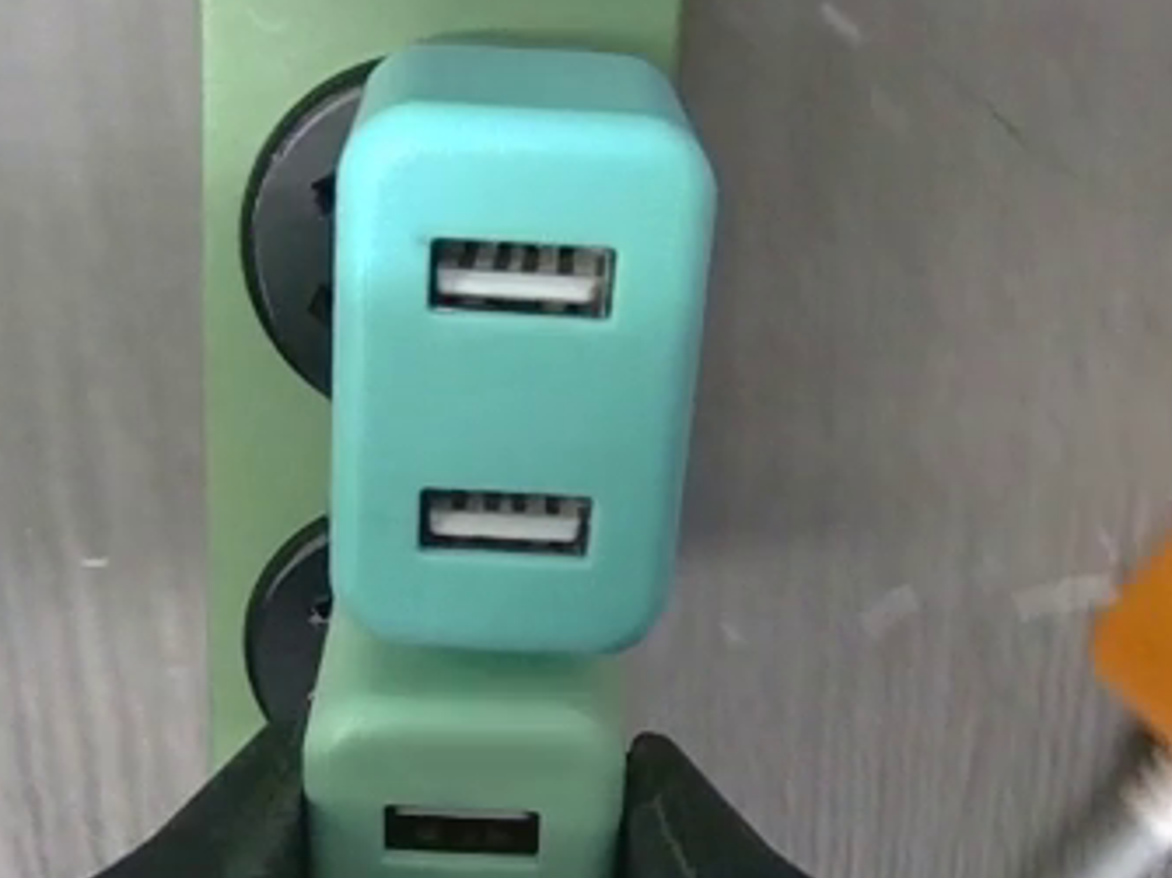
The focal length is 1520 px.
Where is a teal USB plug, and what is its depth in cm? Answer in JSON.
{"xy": [523, 190], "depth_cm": 9.9}
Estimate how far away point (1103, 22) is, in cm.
17.5
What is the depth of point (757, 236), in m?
0.18
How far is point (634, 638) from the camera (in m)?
0.11
